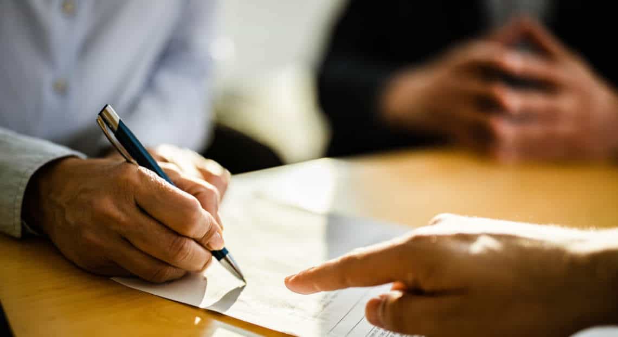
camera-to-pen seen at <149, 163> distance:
17.9 inches.
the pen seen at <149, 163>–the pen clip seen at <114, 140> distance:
0.9 inches.
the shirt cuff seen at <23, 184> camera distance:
18.8 inches.
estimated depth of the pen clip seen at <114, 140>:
17.6 inches.
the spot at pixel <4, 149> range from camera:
19.5 inches.
